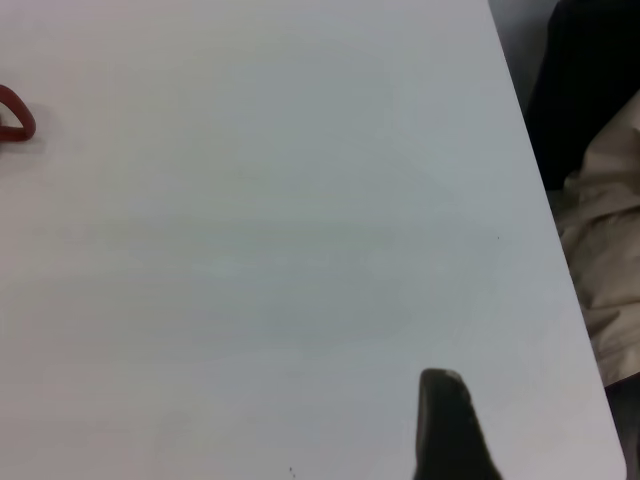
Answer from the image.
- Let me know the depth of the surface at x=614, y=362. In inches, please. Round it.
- roughly 31 inches
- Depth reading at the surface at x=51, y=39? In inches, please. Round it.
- roughly 23 inches
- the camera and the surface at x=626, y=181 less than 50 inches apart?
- yes
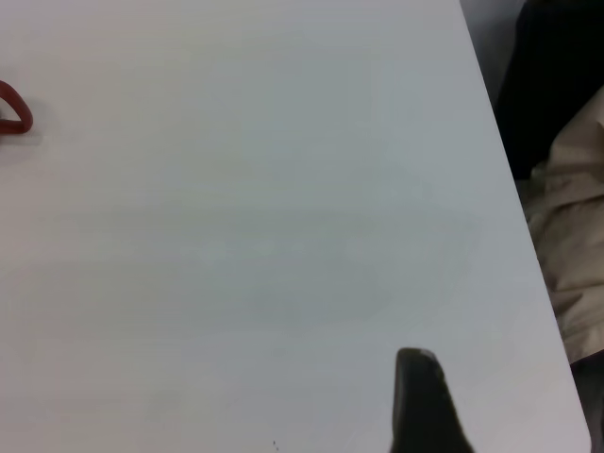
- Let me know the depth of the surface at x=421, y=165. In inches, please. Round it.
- roughly 22 inches
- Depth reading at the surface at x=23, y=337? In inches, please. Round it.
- roughly 17 inches
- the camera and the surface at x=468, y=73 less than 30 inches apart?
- yes
